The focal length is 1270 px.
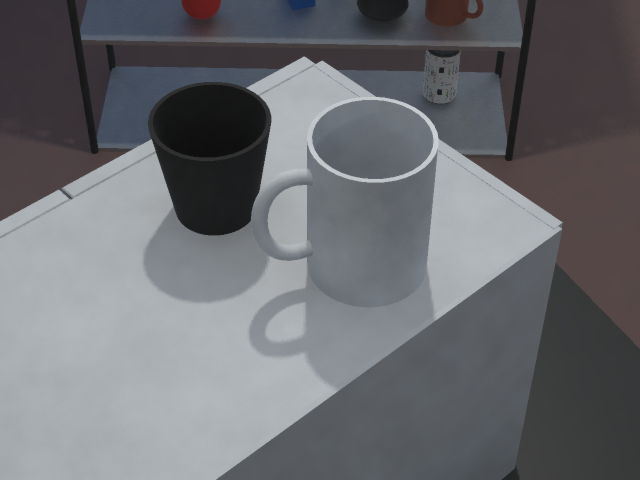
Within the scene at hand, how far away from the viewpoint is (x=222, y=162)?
774 mm

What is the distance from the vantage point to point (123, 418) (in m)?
0.727

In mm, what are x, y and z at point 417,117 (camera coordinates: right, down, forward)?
(58, -73, 759)

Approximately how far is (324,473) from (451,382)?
0.116 meters

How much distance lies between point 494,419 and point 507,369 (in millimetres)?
55

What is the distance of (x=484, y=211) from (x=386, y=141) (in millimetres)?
102

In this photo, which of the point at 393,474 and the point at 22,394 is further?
the point at 393,474

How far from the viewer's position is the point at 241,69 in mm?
2572

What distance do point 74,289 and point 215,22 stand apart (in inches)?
59.93

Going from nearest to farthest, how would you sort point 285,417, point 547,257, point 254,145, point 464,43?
point 285,417, point 254,145, point 547,257, point 464,43

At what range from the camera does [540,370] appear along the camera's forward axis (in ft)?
3.629

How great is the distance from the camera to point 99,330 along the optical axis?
0.774 m

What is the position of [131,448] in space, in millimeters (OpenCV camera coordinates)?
(-106, 117, 713)

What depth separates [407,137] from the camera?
776mm

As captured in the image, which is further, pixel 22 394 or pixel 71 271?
pixel 71 271

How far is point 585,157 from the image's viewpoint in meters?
2.402

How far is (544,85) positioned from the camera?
2556 mm
